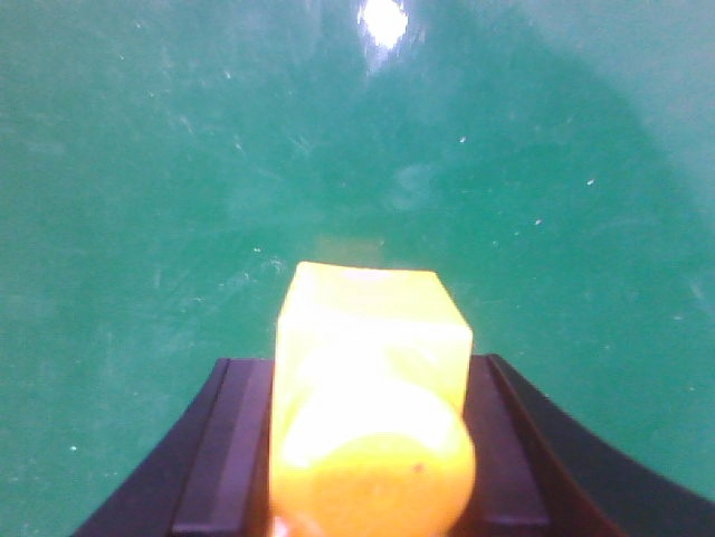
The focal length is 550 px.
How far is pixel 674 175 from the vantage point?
198 millimetres

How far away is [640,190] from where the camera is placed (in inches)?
7.78

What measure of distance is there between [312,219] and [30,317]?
0.334 feet

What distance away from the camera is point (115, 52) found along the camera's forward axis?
18.5cm

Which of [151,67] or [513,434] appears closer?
[513,434]

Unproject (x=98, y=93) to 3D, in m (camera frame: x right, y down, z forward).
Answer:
(-0.085, -0.053, 0.186)

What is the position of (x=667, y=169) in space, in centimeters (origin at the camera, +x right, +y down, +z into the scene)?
(11.1, -2.9, 19.8)

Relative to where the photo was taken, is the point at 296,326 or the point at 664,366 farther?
the point at 664,366

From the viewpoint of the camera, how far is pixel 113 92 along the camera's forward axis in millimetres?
186

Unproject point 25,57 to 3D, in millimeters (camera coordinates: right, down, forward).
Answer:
(-109, -64, 184)

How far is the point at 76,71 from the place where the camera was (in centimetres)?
18.5

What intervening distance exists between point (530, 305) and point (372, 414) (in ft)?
0.438

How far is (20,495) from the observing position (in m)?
0.197

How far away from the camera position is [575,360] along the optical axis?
0.202 metres

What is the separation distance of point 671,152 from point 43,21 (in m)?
0.219

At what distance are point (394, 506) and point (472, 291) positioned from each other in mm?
127

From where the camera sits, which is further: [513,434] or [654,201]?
[654,201]

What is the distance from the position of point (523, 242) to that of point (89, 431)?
6.56 inches

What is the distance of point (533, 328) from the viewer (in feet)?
0.657

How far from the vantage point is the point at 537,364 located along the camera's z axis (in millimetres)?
201

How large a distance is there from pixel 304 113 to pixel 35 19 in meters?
0.093
